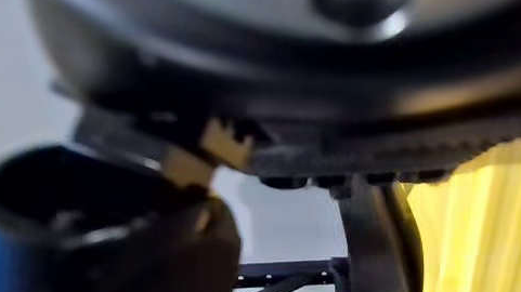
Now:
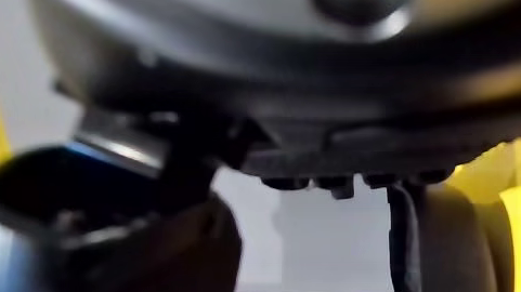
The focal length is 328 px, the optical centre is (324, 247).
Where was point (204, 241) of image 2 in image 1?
on the gripper
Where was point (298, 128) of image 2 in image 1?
on the gripper
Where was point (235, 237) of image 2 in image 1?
on the gripper
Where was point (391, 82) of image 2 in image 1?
on the gripper
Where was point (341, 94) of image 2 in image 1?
on the gripper
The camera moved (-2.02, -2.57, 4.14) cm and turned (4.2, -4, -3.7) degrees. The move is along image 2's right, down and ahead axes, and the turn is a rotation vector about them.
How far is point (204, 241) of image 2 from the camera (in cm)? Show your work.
Match in image 1: it moves with the camera, so can't triangulate
Estimated depth ~ 5.7 cm
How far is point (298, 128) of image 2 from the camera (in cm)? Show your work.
Match in image 1: it moves with the camera, so can't triangulate
Estimated depth ~ 5.5 cm
